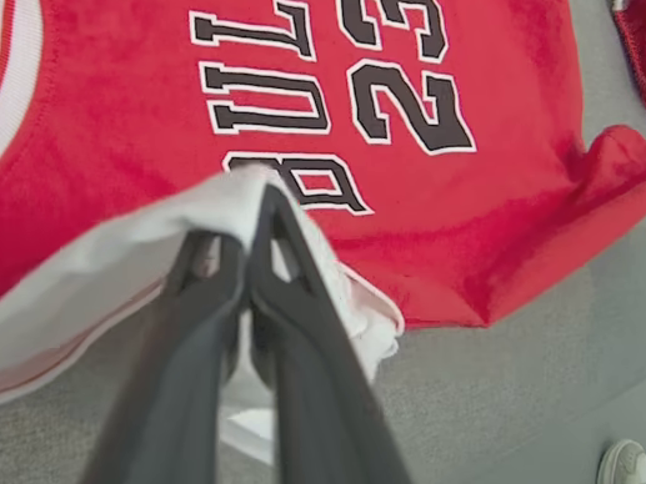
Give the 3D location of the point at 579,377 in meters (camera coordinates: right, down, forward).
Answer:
(0.157, 0.083, 0.426)

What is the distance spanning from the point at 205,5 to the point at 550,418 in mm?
325

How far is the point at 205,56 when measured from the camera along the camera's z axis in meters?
0.213

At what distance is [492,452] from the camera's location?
369 mm

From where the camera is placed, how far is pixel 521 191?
346 mm

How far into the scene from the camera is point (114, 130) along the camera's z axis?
0.185 m

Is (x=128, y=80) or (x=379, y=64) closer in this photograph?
(x=128, y=80)

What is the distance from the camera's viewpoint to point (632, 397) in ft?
3.811

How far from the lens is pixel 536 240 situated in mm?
329

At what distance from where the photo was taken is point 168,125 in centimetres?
20.0

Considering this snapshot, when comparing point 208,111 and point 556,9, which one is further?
point 556,9

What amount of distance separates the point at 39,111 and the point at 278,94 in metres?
0.096

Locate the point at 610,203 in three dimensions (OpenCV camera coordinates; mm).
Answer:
(146, -21, 344)

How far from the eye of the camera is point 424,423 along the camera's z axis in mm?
308

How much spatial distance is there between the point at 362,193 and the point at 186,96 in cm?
9.0

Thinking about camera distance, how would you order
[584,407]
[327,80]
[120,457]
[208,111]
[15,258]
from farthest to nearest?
1. [584,407]
2. [327,80]
3. [208,111]
4. [15,258]
5. [120,457]

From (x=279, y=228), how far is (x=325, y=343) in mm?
27

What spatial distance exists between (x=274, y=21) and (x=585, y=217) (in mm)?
198

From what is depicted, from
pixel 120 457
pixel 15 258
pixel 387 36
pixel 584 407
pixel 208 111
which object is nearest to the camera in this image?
pixel 120 457

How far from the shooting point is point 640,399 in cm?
118.2

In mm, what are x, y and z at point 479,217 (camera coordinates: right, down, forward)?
(75, -13, 321)

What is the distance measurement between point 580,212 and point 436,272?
0.107 metres

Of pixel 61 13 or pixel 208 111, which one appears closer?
pixel 61 13
